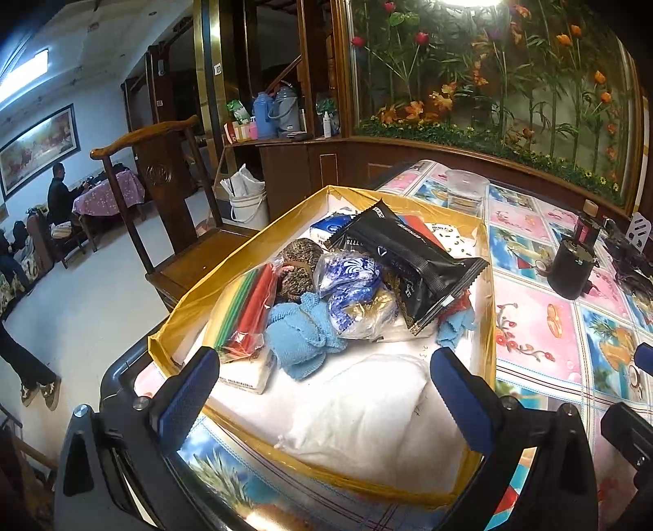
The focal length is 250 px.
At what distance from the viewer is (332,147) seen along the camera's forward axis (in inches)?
56.46

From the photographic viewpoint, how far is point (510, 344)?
0.181 m

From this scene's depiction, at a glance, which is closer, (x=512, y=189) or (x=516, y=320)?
(x=516, y=320)

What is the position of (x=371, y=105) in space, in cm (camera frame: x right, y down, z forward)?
(28.6, -104.5, 127.9)

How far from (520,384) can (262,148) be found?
184.2cm

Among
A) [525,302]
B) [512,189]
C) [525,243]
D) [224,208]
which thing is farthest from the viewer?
[224,208]

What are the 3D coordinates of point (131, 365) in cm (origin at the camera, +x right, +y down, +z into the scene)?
(-18.8, 8.8, 17.8)

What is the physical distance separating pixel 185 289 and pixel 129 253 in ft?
7.041

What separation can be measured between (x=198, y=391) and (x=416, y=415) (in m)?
0.139

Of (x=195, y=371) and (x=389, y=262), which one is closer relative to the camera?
(x=195, y=371)

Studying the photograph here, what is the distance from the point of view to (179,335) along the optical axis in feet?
0.595

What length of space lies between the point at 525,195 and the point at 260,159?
165.3cm

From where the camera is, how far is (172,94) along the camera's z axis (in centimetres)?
241.5

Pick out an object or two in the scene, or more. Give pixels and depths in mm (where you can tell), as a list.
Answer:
- yellow-rimmed tray (488, 262)
- wooden chair (172, 196): 800 mm
- white pillow-like bag (359, 413): 122 mm
- blue-patterned plastic bag (351, 278): 179 mm
- black packet (412, 257): 172 mm
- light blue knitted cloth (298, 335): 162 mm

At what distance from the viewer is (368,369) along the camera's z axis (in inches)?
5.50

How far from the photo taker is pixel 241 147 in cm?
180.5

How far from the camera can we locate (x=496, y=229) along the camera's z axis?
1.150ft

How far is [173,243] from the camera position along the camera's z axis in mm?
856
